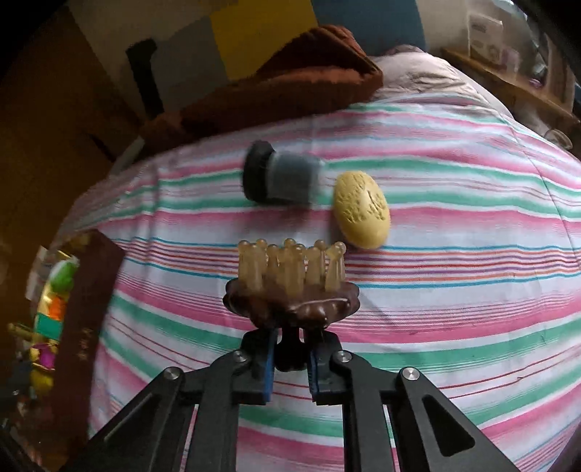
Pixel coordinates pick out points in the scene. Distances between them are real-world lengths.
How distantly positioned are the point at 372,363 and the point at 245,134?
0.344m

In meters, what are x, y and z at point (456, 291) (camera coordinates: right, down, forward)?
(0.125, 0.028, 0.132)

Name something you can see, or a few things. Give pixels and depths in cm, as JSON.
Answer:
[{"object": "brown massage brush", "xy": [291, 287], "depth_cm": 9.1}, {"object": "bed", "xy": [436, 327], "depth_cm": 12.6}]

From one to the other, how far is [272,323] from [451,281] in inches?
5.51

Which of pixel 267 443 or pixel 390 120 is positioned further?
pixel 390 120

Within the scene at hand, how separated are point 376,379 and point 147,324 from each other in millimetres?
207

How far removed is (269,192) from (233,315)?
0.365ft

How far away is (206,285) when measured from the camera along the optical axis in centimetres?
19.0

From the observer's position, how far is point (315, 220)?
0.649 feet

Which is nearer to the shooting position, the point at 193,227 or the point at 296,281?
the point at 296,281

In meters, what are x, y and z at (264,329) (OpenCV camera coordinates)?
(-0.011, 0.034, 0.095)

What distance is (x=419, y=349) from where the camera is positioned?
0.122 meters

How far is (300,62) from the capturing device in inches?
12.62

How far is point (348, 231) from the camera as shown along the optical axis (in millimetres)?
159

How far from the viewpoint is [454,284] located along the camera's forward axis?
0.445ft

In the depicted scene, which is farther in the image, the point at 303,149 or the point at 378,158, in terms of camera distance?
the point at 303,149

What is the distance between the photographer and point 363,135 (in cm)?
24.6

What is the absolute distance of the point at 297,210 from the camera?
0.208 m
